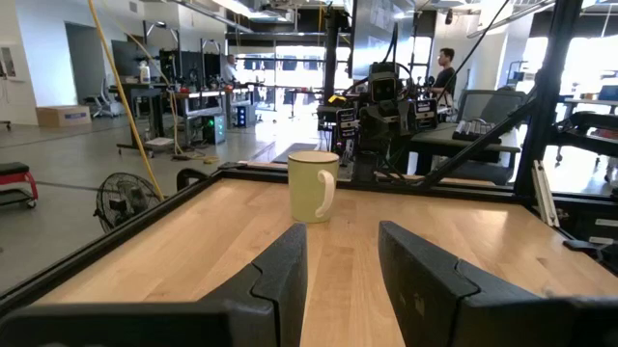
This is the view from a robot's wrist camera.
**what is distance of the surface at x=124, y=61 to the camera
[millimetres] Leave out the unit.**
4448

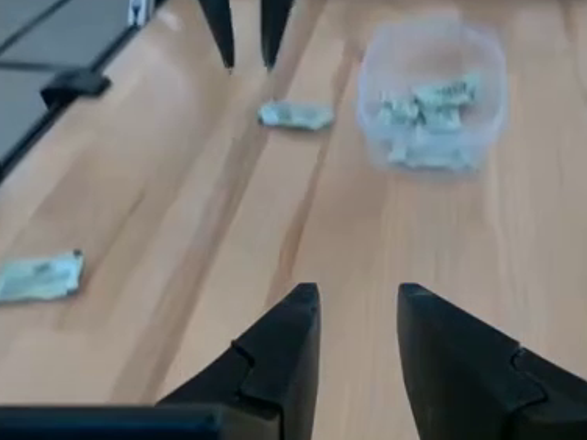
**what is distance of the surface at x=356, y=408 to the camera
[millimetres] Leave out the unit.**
238

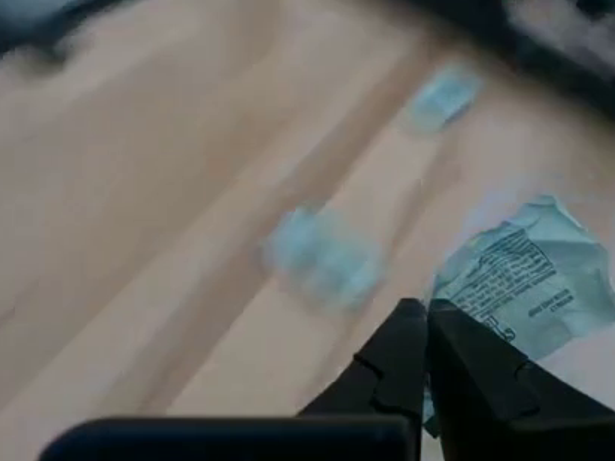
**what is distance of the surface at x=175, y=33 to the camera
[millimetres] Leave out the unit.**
319

